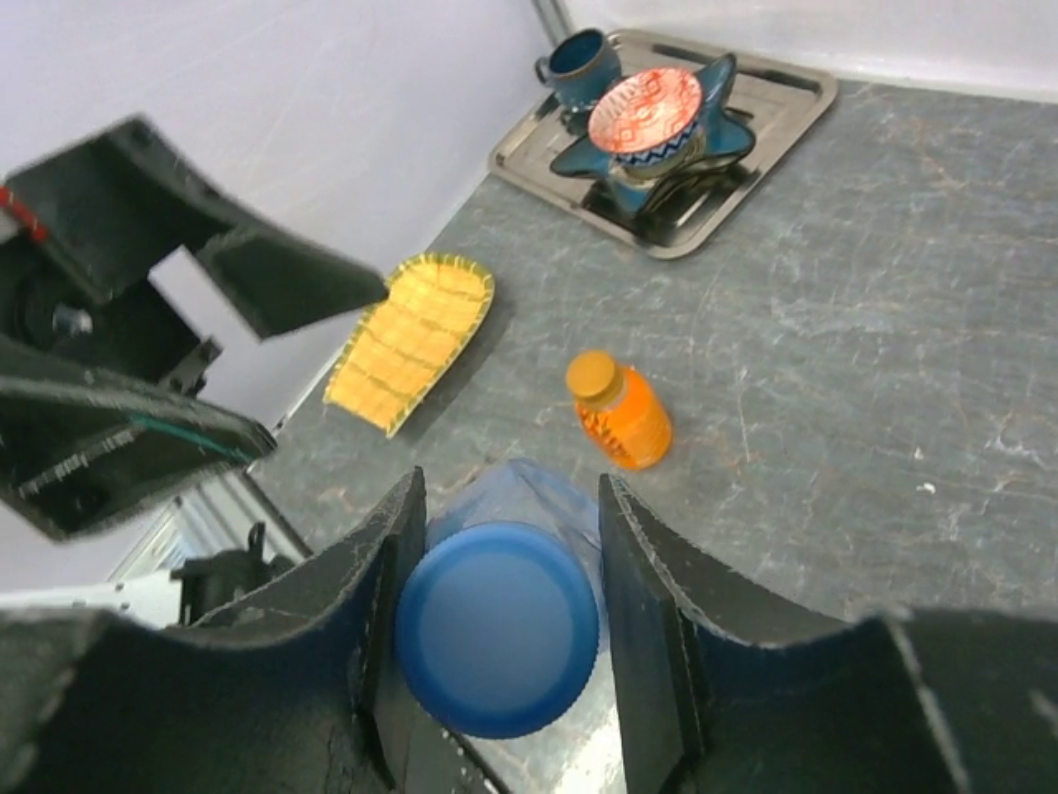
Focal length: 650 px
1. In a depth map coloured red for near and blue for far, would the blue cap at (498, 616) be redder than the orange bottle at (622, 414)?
yes
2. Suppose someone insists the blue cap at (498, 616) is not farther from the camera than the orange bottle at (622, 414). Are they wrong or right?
right
